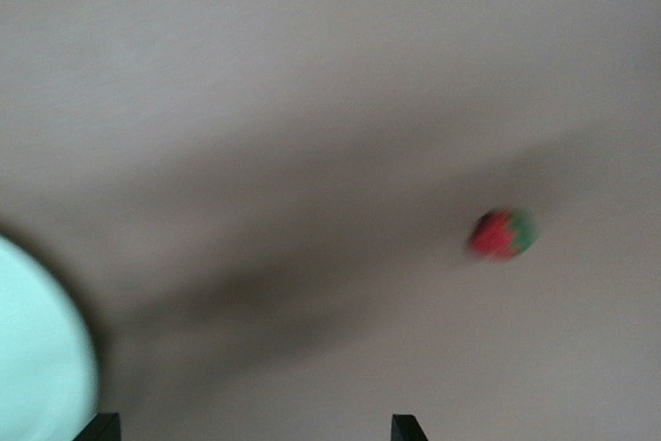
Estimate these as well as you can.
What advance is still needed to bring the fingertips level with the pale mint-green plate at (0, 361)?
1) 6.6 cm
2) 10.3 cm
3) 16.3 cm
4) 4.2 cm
2
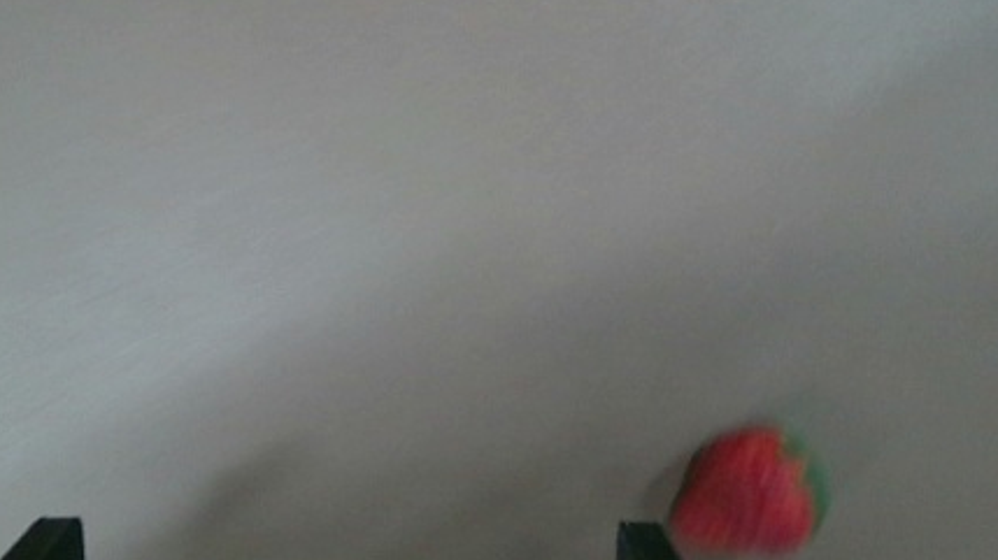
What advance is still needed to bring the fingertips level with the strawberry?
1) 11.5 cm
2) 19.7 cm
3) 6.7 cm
3
